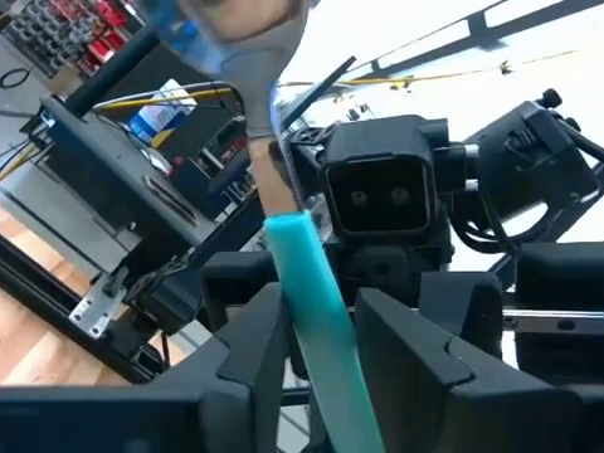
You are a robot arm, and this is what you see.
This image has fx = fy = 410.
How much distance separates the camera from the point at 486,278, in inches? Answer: 6.1 in
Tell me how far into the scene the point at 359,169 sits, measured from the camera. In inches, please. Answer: 7.0 in
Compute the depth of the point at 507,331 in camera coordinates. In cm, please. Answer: 18.4 cm
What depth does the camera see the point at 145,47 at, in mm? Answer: 880 mm
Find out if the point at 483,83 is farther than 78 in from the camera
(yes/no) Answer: yes
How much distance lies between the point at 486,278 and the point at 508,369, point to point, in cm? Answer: 9.9 cm
